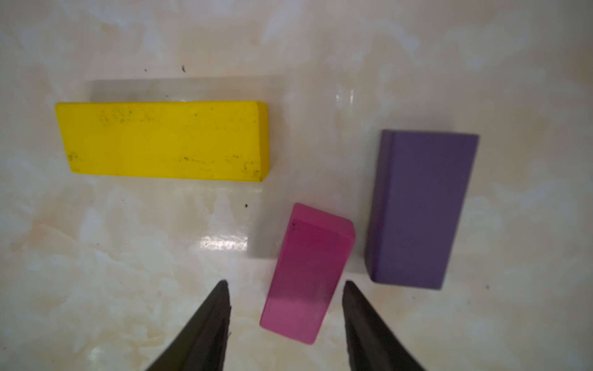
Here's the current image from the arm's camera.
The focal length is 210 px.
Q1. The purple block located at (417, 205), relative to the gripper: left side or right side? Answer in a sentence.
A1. Measured against the claw, the purple block located at (417, 205) lies right.

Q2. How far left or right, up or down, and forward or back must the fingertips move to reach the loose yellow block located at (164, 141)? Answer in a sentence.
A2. In gripper coordinates, the offset from the fingertips to the loose yellow block located at (164, 141) is 56 mm left, 62 mm up and 24 mm forward.

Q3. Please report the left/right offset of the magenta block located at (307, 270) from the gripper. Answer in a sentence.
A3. The lateral offset of the magenta block located at (307, 270) from the gripper fingertips is 7 mm right.

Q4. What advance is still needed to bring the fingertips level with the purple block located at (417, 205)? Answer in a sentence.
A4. For the fingertips to be even with the purple block located at (417, 205), the arm must advance 7 mm.

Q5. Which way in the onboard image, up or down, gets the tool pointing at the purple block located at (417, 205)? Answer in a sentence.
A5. The gripper, to aim squarely at the purple block located at (417, 205), must move in the image up.

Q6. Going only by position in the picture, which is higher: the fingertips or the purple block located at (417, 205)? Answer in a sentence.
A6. In the picture, the purple block located at (417, 205) appears higher than the fingertips.

